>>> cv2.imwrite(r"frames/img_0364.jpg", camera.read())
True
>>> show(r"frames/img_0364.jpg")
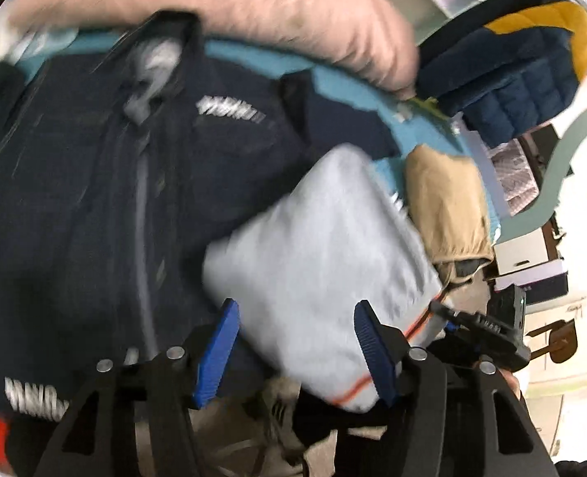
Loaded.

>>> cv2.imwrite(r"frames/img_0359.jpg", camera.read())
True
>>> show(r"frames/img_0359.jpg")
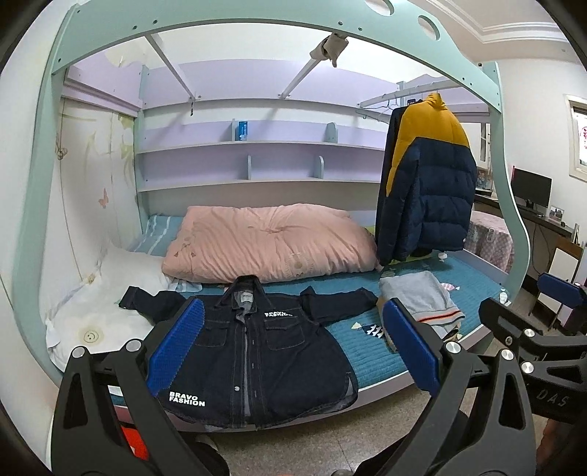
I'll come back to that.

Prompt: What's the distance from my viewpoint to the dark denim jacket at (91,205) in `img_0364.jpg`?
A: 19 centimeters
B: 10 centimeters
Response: A

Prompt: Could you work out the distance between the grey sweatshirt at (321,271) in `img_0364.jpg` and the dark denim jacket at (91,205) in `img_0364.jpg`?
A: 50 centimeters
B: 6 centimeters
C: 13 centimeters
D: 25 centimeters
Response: D

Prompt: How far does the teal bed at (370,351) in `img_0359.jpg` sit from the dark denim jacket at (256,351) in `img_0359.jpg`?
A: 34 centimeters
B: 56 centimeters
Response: A

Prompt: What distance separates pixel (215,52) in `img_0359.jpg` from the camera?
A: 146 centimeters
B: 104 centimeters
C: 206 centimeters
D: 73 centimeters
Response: B

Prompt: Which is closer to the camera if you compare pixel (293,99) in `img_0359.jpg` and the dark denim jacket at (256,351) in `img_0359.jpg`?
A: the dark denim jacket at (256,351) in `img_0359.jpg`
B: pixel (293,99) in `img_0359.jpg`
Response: A

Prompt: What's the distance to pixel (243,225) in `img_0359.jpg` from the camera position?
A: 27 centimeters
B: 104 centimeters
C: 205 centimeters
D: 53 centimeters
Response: B

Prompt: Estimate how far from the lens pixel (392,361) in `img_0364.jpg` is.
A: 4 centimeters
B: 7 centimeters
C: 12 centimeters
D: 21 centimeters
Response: B

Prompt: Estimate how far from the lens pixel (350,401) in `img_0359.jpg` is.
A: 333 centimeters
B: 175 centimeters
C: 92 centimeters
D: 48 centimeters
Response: D

